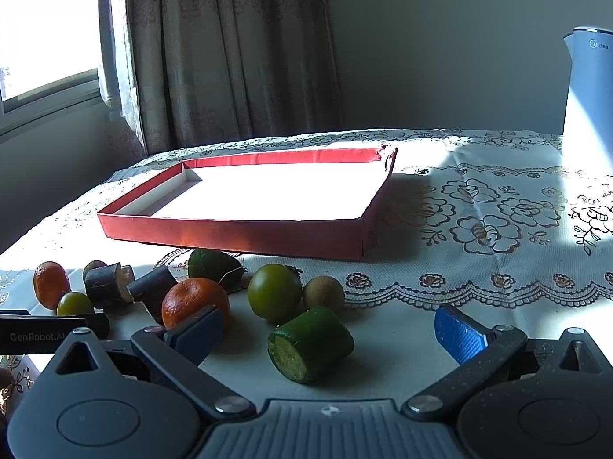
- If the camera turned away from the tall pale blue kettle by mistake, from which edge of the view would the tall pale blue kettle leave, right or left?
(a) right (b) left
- a
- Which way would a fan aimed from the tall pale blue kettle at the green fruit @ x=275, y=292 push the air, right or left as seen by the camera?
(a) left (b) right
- a
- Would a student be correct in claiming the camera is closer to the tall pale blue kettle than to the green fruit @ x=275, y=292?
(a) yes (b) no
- b
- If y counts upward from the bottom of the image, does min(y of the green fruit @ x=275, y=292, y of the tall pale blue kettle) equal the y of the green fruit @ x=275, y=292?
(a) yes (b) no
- a
